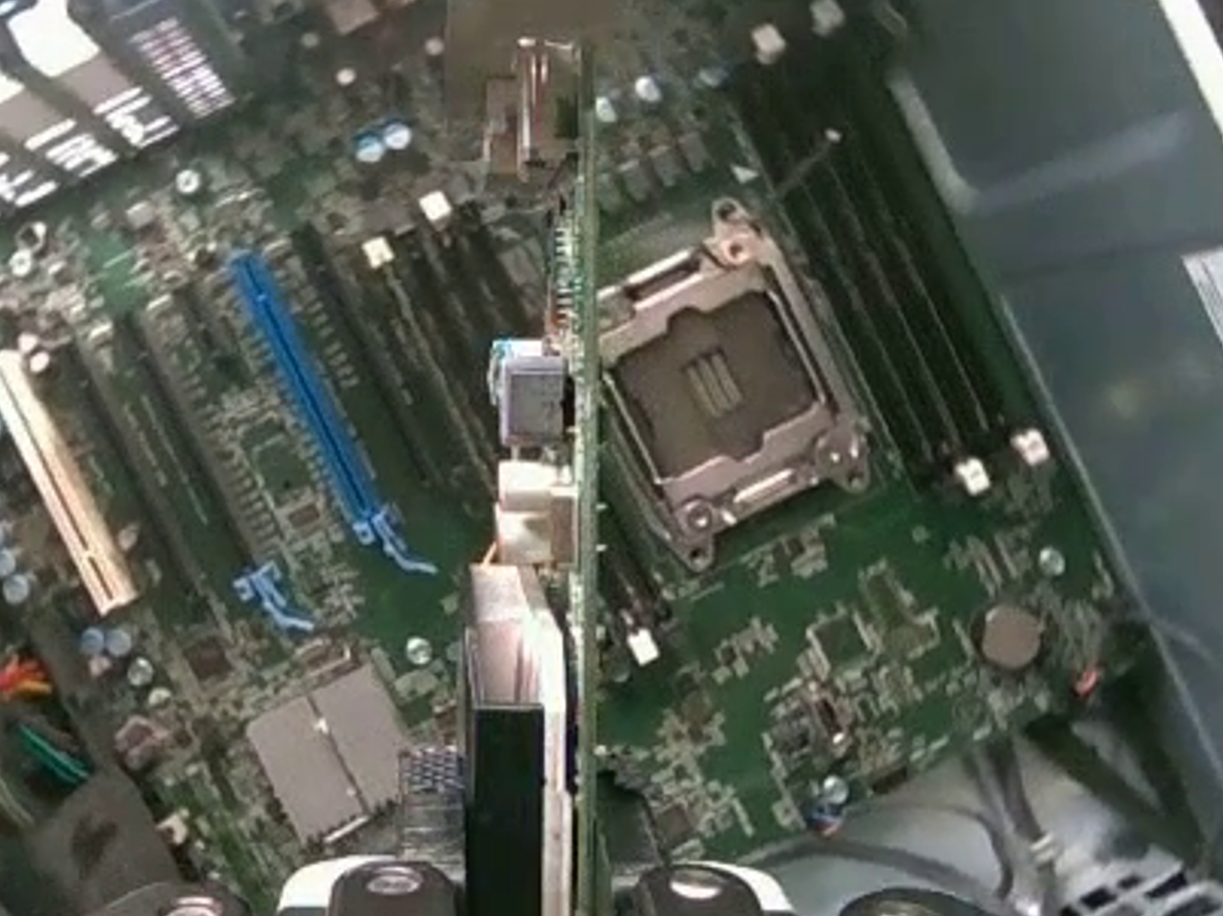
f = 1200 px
Question: Measure the width of the cpu socket from the image. Use a full sentence.
Answer: The true width of the cpu socket is 2.8 inches.

Question: For this image, determine the depth of the cpu socket. Use a full sentence.
Answer: From the viewpoint of this photo, the cpu socket is 14.9 inches away.

Question: If I'm looking through this camera, how far away is the motherboard? Use a full sentence.
Answer: Relative to the camera, the motherboard sits at a depth of 14.9 inches.

